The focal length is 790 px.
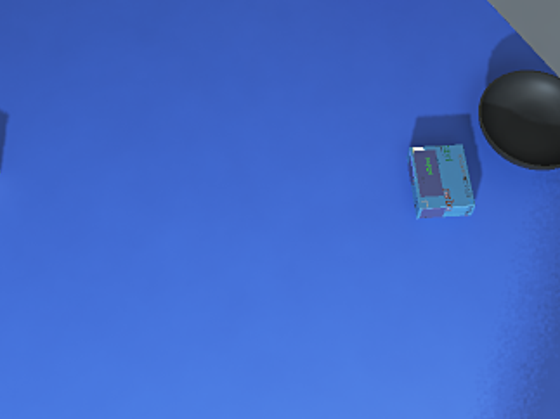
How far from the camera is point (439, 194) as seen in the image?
93.8 cm

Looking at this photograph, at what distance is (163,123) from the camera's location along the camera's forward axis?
101.8cm

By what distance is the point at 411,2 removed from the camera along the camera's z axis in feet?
3.615

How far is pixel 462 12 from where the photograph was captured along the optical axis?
1093mm

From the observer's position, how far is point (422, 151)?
964 mm

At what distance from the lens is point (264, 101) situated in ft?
3.384

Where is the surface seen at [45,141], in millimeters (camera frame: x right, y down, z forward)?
(-295, -89, 1009)

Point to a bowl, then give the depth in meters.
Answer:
[536,120], 1.009 meters

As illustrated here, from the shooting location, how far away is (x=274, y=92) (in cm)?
103.7

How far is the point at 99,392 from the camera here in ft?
2.868
